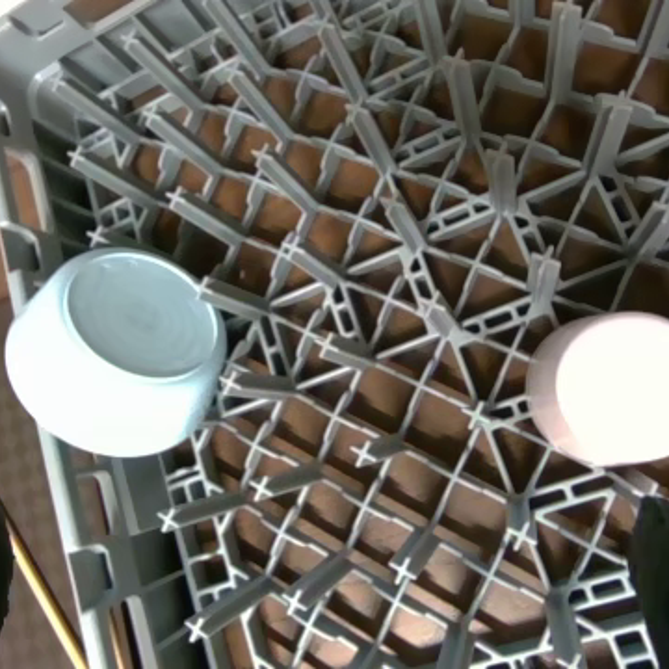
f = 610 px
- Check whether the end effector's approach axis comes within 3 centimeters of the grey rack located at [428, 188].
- no
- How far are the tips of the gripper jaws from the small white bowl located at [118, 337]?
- 22.8 centimeters
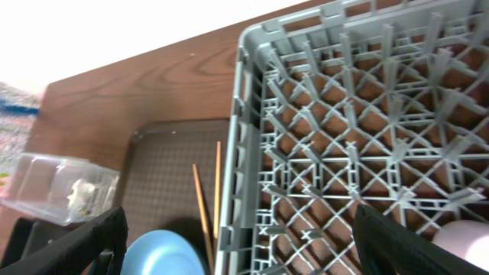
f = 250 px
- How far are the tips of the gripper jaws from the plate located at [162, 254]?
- 42.5 centimeters
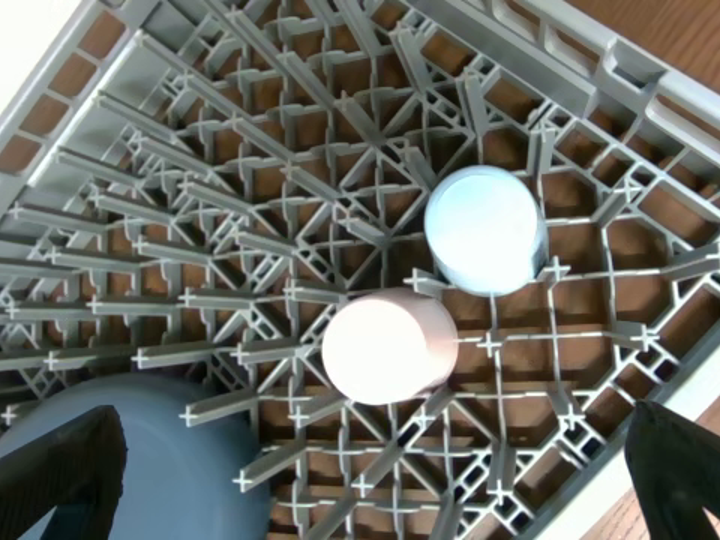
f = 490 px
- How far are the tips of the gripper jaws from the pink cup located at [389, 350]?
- 16.6 centimeters
